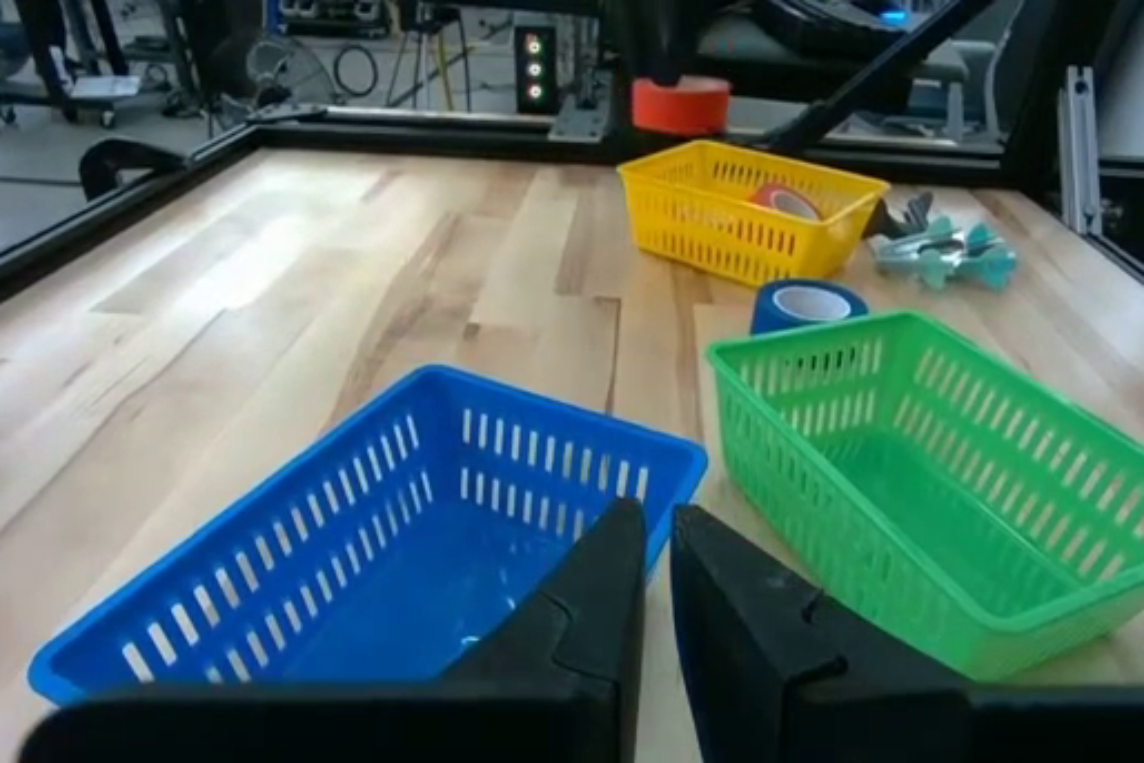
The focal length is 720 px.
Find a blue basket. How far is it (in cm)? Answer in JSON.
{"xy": [346, 579], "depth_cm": 25.0}
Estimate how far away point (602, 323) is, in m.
0.44
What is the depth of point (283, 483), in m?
0.22
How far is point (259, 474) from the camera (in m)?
0.31
